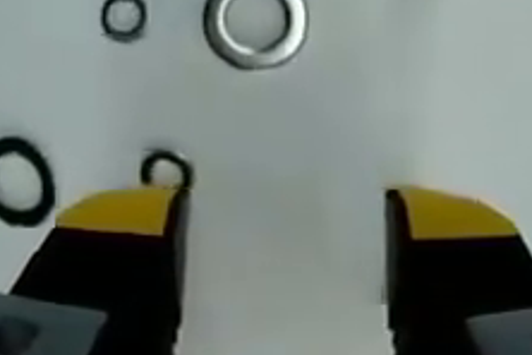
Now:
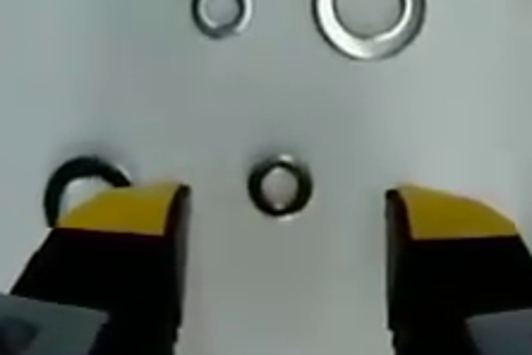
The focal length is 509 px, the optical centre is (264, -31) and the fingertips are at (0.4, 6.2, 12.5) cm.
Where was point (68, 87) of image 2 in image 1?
out of view
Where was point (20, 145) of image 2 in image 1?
out of view
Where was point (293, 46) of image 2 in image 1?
[186, 53]
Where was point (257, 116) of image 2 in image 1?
[152, 114]
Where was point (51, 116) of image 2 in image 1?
out of view
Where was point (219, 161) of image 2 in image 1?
[118, 151]
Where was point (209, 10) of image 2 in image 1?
[116, 17]
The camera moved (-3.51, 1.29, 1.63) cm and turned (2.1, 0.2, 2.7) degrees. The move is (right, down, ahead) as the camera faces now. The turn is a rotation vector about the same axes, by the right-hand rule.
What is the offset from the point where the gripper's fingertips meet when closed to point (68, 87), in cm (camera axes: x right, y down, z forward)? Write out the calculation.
Match in image 1: out of view, so can't triangulate
Depth by eye ≈ 15.4 cm
Right of the camera ≈ -6.4 cm
Down from the camera ≈ 3.9 cm
From the fingertips = (right, down, depth) - fingertips = (-6.4, 3.9, 15.4) - (0.4, 6.2, 12.5) = (-6.8, -2.3, 2.9) cm
Between the fingers? no
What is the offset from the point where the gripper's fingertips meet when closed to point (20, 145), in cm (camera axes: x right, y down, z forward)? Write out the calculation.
Match in image 1: out of view, so can't triangulate
Depth by eye ≈ 14.9 cm
Right of the camera ≈ -8.2 cm
Down from the camera ≈ 5.9 cm
From the fingertips = (right, down, depth) - fingertips = (-8.2, 5.9, 14.9) - (0.4, 6.2, 12.5) = (-8.6, -0.3, 2.4) cm
Between the fingers? no
